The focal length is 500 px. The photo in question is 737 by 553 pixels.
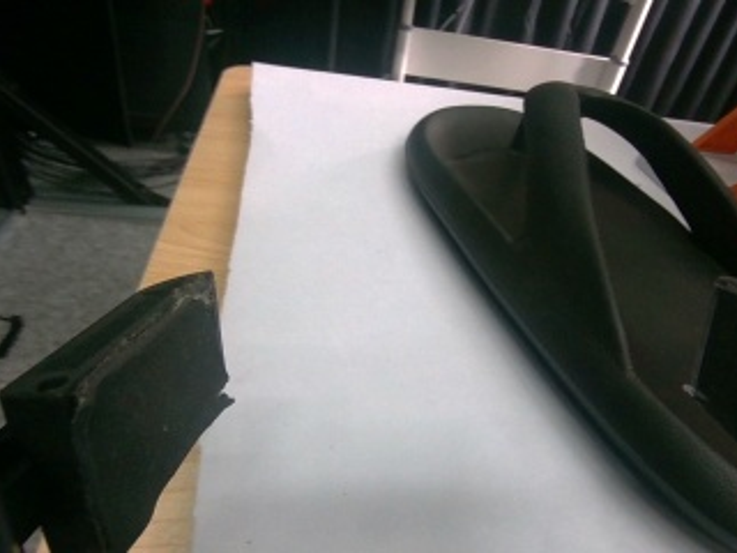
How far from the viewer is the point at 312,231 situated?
0.727 ft

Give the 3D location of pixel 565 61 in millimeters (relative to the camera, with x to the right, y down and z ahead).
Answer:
(645, -706, 1574)

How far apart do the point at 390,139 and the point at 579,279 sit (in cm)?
17.9

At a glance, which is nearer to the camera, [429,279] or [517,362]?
[517,362]

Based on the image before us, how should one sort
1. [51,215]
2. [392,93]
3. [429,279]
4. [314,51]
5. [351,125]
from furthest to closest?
1. [314,51]
2. [51,215]
3. [392,93]
4. [351,125]
5. [429,279]

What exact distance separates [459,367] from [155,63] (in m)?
1.388

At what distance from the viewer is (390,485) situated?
137 mm

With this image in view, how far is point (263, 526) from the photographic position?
0.411 ft

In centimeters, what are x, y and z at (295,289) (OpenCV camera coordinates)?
(-2.7, 0.5, 19.3)

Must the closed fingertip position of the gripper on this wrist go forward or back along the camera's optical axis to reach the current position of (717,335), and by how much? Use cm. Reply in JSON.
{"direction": "back", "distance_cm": 2.8}

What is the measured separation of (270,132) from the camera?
0.959ft

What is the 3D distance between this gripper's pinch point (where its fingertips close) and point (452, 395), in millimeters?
60

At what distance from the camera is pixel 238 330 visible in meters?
0.174

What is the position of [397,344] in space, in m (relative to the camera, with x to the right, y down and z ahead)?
(0.010, 0.024, 0.175)

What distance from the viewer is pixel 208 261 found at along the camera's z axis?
22.8cm

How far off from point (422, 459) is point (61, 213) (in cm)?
136.7

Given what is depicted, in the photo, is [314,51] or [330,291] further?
[314,51]

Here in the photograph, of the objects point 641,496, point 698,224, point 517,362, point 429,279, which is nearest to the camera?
point 641,496

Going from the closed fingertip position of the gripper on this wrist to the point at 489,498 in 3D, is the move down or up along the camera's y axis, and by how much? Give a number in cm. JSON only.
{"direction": "down", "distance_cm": 5.5}

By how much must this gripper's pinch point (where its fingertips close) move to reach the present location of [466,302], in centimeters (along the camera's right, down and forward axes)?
(1.9, 0.4, 8.6)

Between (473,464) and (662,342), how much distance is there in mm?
90

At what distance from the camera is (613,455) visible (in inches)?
5.93

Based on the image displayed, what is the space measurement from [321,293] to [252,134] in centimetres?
13.7

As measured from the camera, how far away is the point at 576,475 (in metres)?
0.144

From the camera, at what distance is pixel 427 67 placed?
5.126 ft

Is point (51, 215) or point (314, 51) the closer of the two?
point (51, 215)
